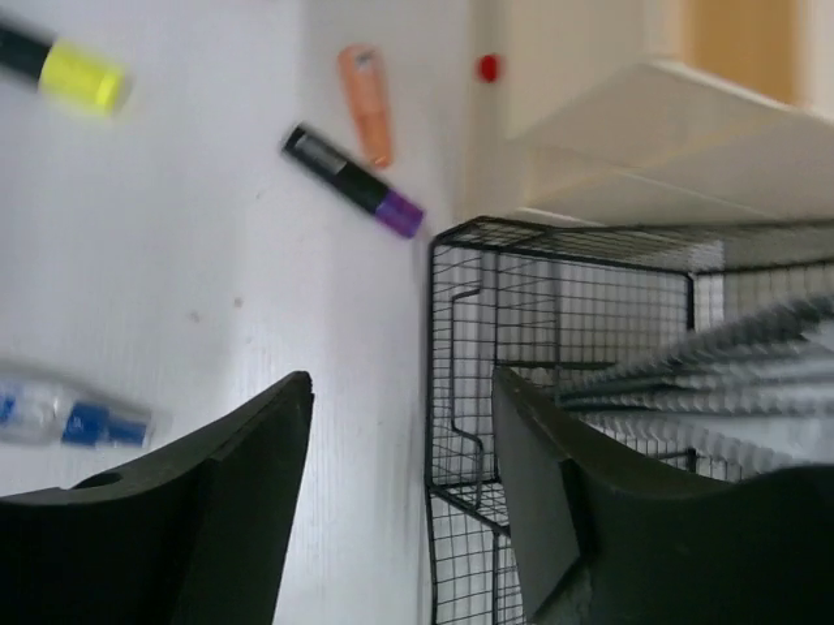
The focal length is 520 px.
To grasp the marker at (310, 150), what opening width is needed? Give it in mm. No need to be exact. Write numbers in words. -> Twenty-three millimetres
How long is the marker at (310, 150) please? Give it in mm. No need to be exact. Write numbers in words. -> One hundred four millimetres
